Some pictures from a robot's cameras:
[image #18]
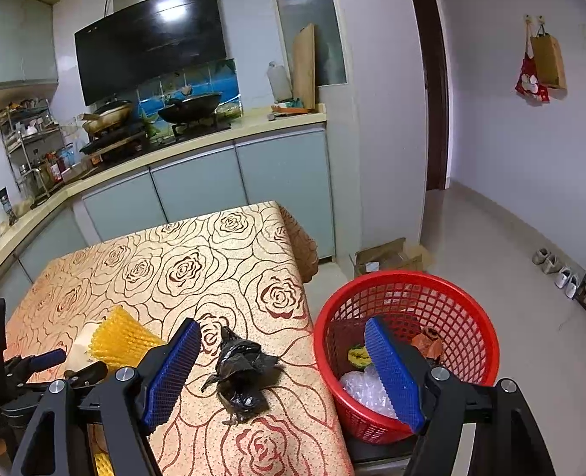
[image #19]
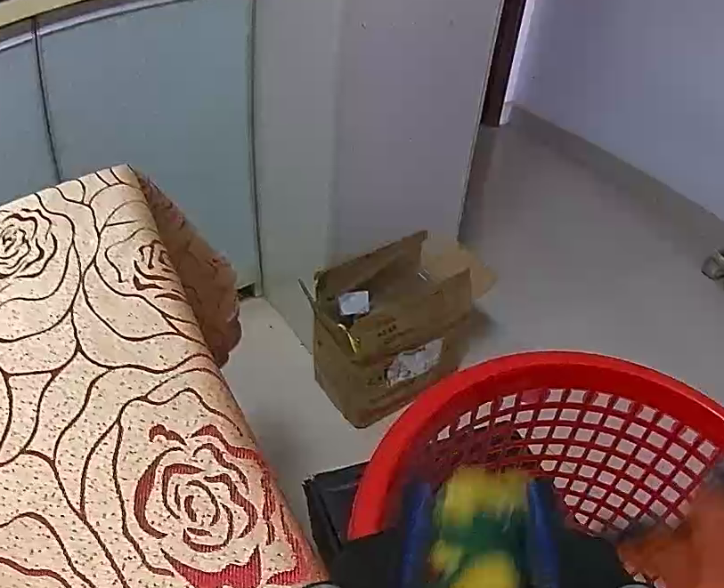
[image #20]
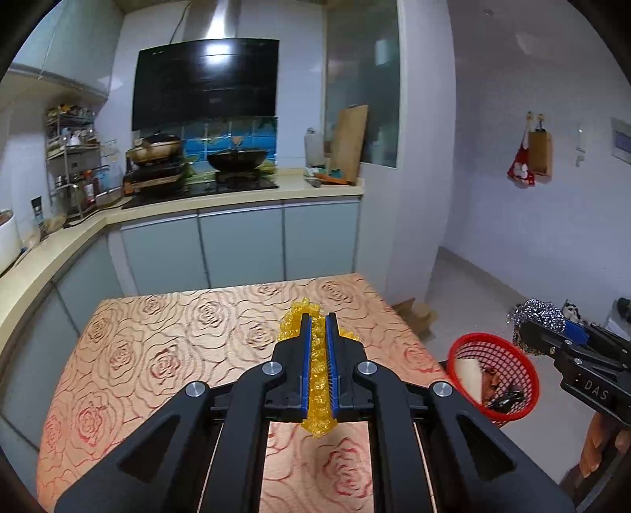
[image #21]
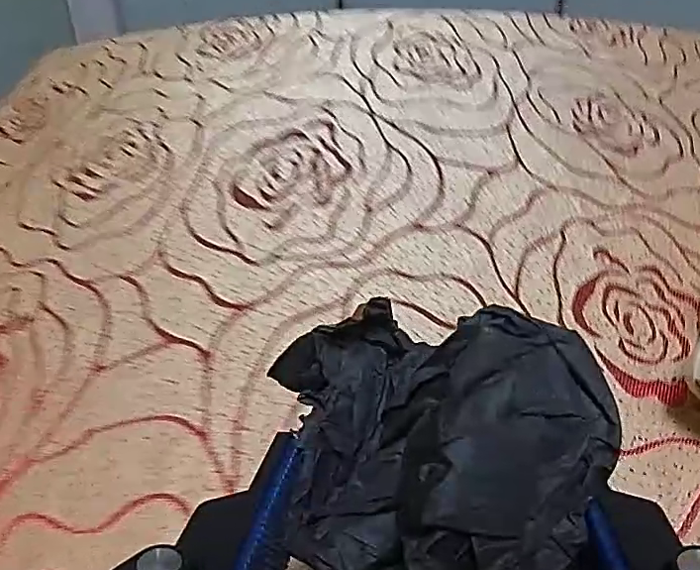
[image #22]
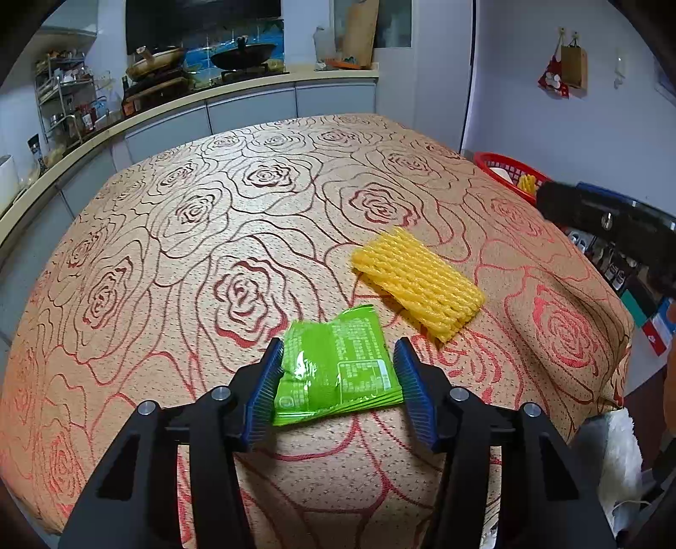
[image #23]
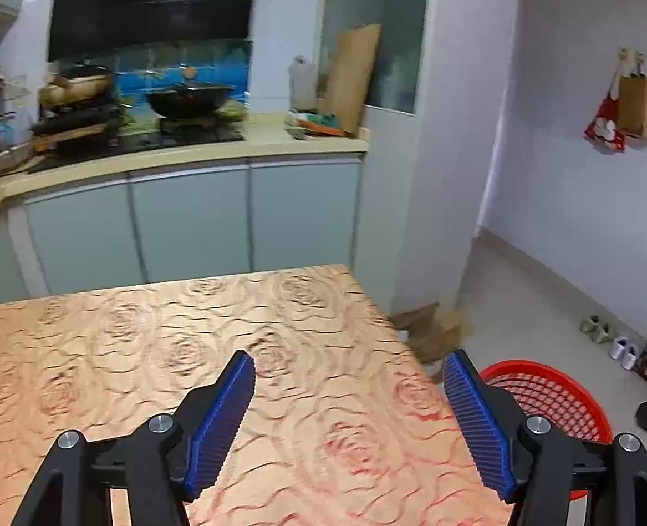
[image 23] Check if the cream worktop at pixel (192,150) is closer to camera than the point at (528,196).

yes

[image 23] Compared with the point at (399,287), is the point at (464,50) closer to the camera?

yes

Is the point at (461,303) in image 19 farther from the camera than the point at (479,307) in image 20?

no

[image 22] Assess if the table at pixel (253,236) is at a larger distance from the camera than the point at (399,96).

no

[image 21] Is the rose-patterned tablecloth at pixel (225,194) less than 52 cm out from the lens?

yes

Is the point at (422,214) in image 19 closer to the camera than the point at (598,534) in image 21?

no

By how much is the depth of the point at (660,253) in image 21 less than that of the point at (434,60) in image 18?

127.0 cm

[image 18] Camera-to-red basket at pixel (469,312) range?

about 25.5 cm

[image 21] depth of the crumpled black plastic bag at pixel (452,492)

about 8.6 cm

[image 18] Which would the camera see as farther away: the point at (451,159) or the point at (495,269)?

the point at (451,159)

